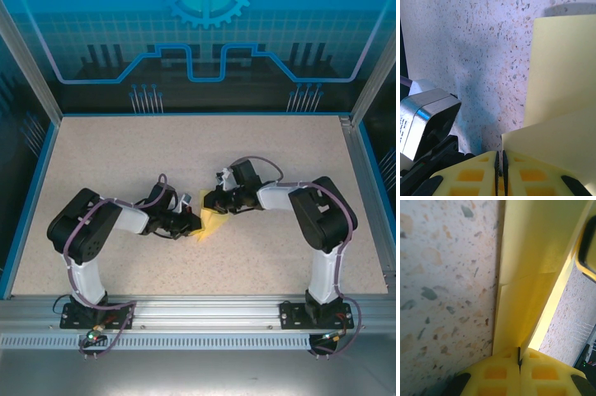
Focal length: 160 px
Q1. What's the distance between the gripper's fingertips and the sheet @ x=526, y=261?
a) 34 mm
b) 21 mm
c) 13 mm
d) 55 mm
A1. d)

